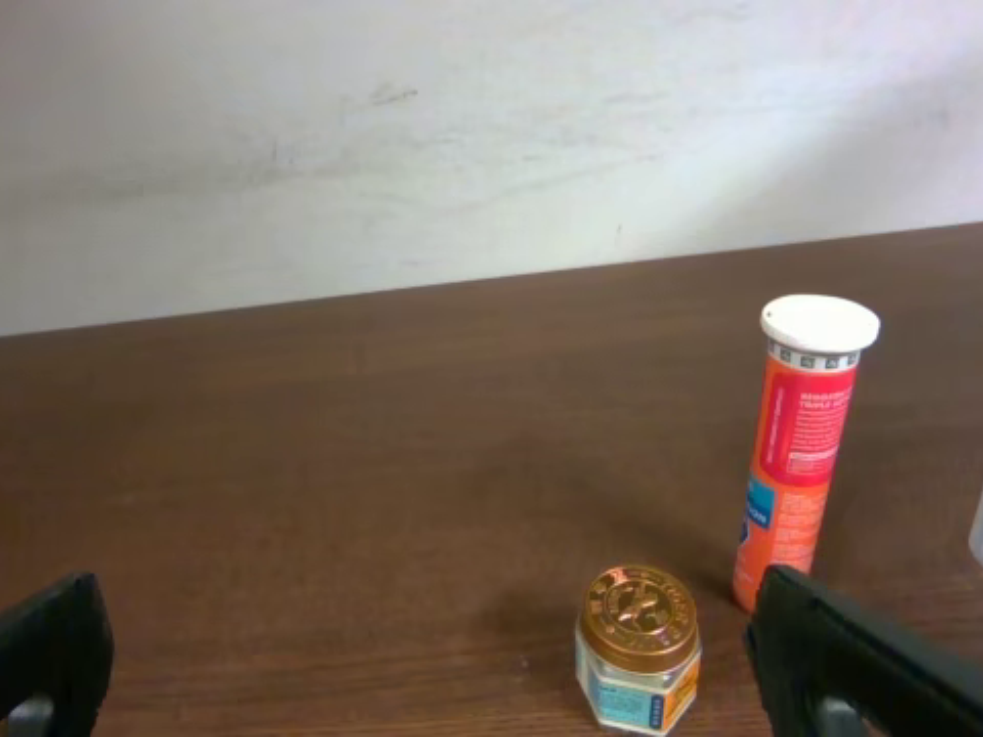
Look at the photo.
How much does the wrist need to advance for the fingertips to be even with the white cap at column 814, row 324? 13.3 cm
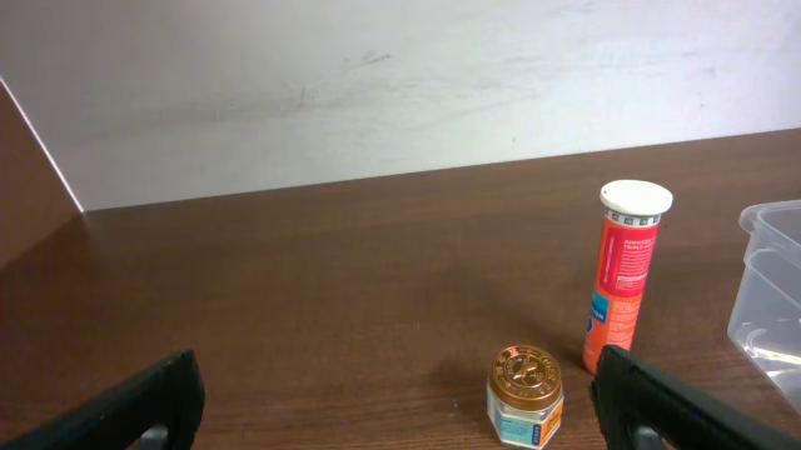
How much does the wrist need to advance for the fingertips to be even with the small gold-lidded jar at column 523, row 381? 9.1 cm
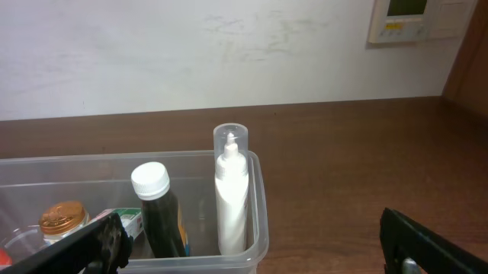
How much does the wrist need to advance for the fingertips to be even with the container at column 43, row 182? 15.4 cm
